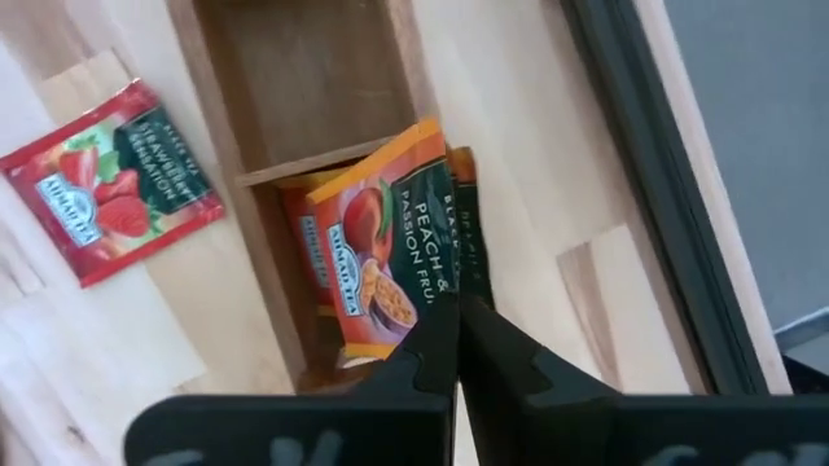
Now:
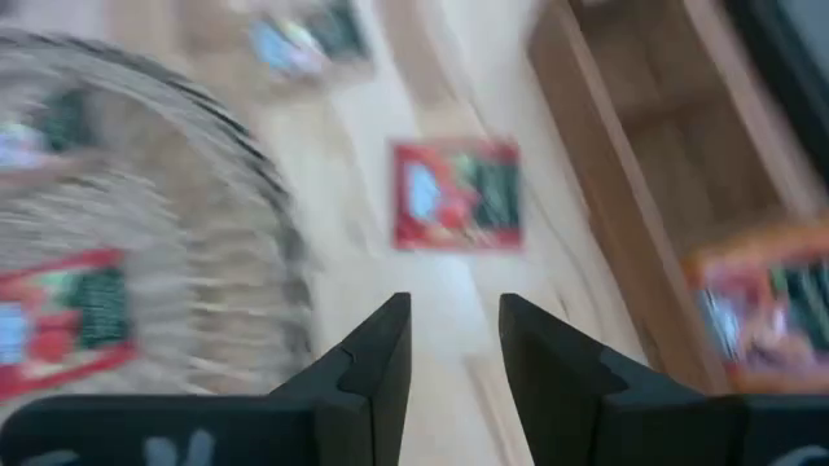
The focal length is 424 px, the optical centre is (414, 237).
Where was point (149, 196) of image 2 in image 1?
out of view
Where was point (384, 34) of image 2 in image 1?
out of view
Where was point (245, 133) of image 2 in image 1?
out of view
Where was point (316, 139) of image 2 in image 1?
out of view
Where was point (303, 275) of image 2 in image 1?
out of view
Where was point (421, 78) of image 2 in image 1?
[26, 24]
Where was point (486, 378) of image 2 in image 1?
hidden
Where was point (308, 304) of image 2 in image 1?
out of view
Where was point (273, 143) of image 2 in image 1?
out of view
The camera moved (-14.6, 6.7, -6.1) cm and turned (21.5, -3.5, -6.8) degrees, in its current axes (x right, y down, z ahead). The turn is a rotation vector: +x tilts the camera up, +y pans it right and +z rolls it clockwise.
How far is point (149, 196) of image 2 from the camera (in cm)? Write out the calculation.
Match in image 1: out of view, so can't triangulate
Depth ≈ 24.2 cm
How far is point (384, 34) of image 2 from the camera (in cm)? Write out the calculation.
Match in image 1: out of view, so can't triangulate
Depth ≈ 27.3 cm
